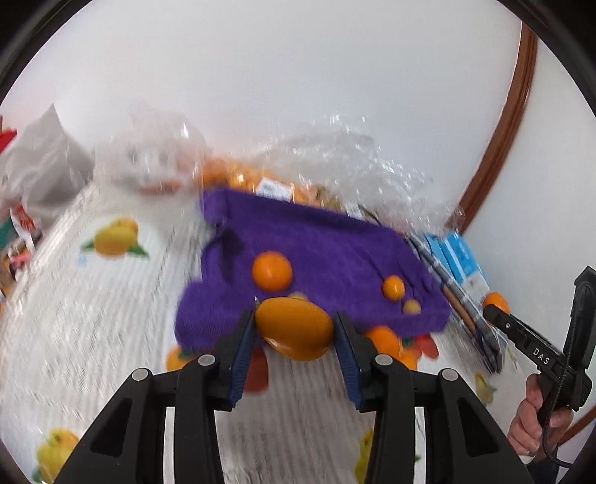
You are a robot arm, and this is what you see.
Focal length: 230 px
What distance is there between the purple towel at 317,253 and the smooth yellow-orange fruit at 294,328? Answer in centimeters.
About 21.8 cm, straight-line.

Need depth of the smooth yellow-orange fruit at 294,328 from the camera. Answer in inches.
Depth: 4.2 in.

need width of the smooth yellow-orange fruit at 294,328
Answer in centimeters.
Around 4.2 cm across.

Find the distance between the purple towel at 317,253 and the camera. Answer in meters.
About 0.319 m from the camera.

